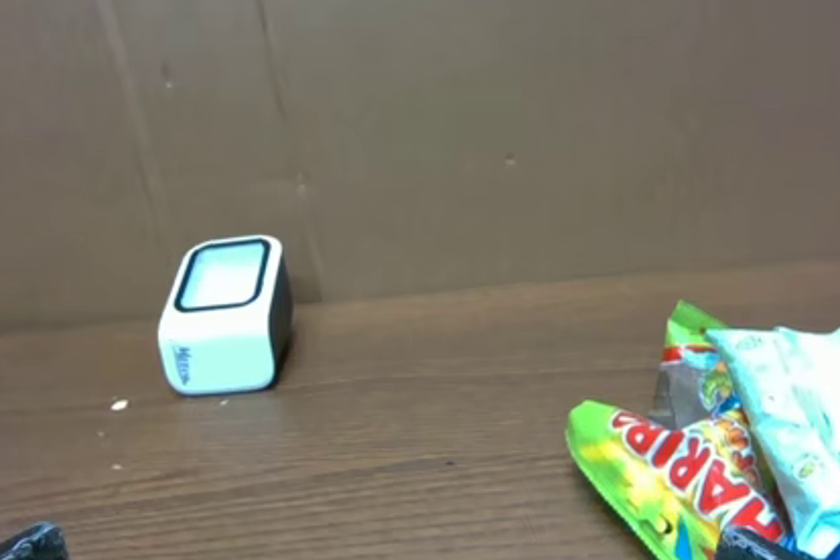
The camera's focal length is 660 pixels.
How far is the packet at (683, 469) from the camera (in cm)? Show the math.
Real size ≈ 6.8 cm
Edge pixels: (623, 517), (738, 426)
Size in pixels = √((738 − 623)² + (517 − 426)²) = 147 px
Depth = focal length × real size ÷ size in pixels = 660 × 6.8 ÷ 147 = 30.5 cm
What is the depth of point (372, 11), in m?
0.539
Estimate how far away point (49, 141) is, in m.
0.622
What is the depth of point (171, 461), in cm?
44.6
